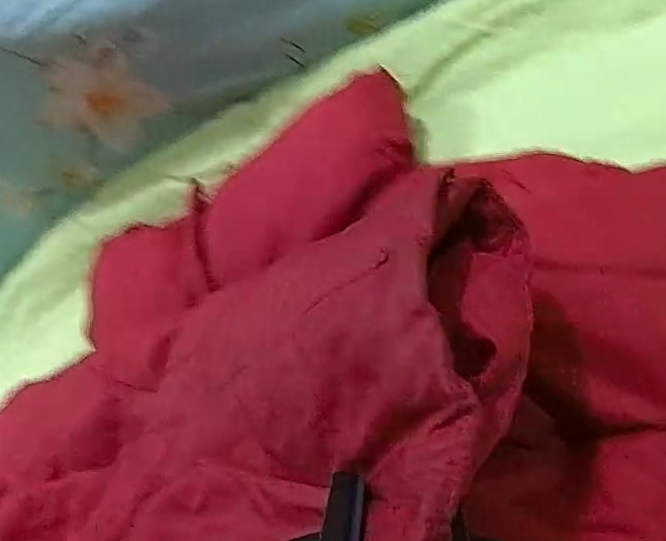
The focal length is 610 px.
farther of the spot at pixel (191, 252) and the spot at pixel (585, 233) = spot at pixel (191, 252)
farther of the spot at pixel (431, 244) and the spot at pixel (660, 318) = spot at pixel (660, 318)
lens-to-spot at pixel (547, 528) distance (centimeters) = 13
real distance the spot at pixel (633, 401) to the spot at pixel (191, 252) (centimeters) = 27
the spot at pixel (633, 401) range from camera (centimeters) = 14
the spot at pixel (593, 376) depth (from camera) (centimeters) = 15
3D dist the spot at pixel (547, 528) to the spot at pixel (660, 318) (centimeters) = 6
